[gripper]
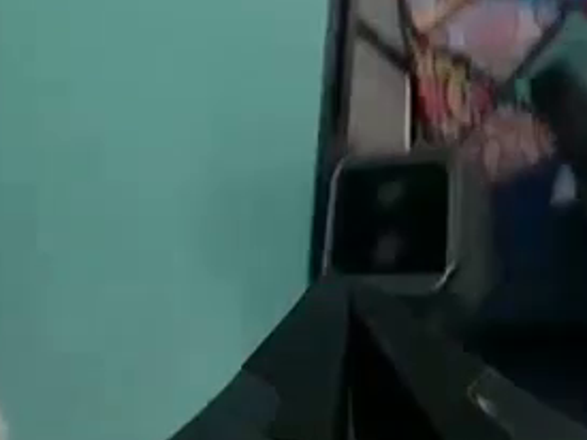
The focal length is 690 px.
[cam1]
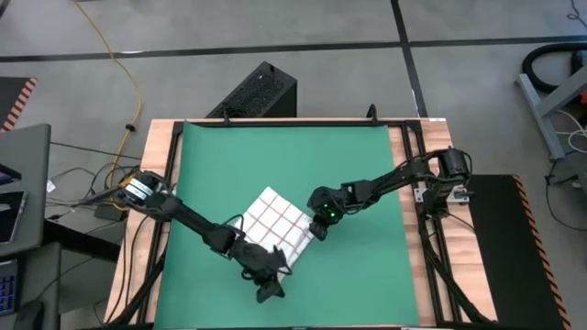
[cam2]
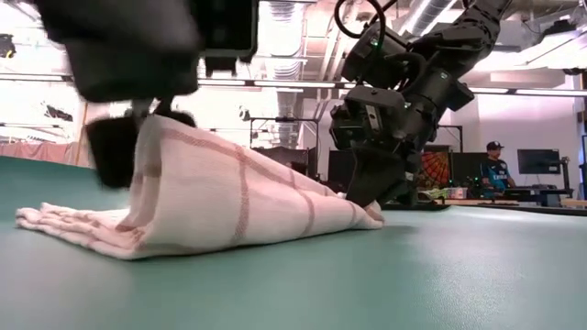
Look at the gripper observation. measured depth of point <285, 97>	230 mm.
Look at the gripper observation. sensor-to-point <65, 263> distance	155 mm.
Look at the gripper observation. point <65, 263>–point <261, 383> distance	97 mm.
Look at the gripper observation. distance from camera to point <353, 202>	229 mm.
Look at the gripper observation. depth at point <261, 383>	72 mm.
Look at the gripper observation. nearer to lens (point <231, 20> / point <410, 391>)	Point <410, 391>.
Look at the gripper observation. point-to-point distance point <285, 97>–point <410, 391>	170 mm.
